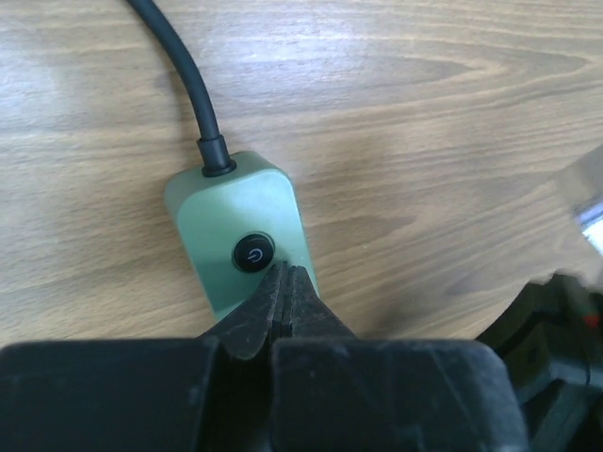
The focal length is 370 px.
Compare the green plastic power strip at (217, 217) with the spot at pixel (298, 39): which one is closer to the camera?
The green plastic power strip at (217, 217)
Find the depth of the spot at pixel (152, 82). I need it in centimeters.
13.3 centimeters
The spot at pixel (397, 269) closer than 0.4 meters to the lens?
Yes
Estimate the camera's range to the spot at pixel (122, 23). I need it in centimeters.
12.4 centimeters
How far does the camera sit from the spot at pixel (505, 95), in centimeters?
21.3 centimeters
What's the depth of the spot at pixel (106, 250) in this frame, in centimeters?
14.7 centimeters
